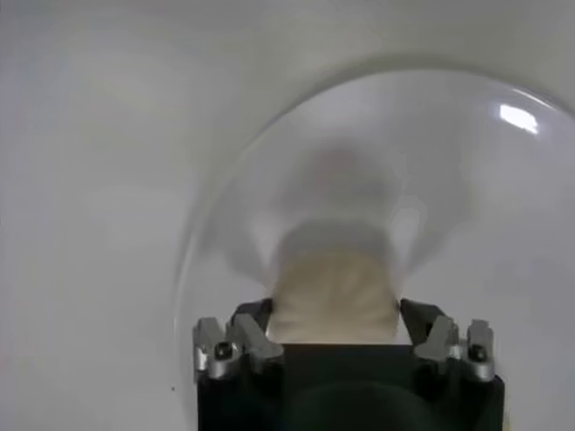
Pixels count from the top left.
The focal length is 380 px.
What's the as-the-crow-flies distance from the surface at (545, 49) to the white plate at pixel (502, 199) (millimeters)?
112mm
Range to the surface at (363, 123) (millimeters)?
236mm
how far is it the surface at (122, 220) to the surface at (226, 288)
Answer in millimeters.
81mm
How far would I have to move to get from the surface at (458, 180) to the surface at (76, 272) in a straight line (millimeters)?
256mm
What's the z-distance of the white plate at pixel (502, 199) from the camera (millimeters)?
246mm
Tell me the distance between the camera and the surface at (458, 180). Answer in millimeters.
246mm
